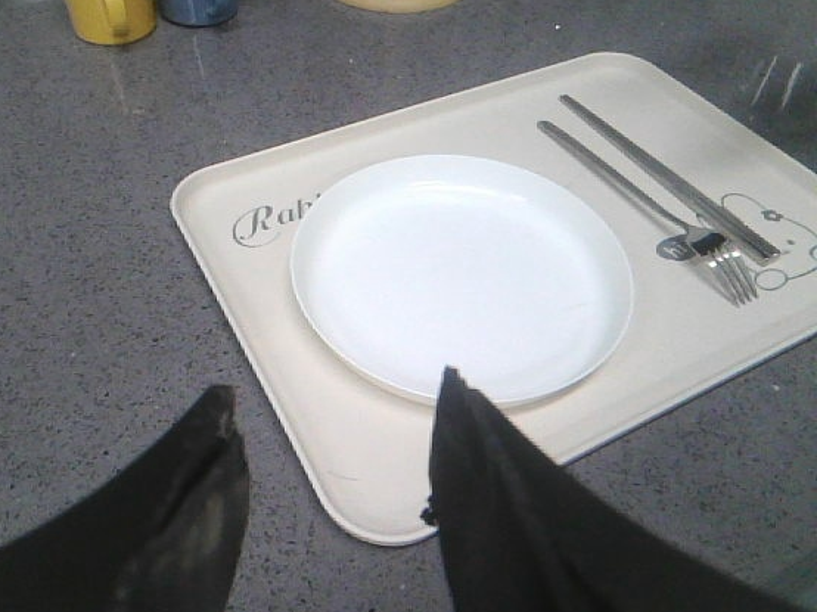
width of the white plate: 18 centimeters
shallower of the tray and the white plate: the tray
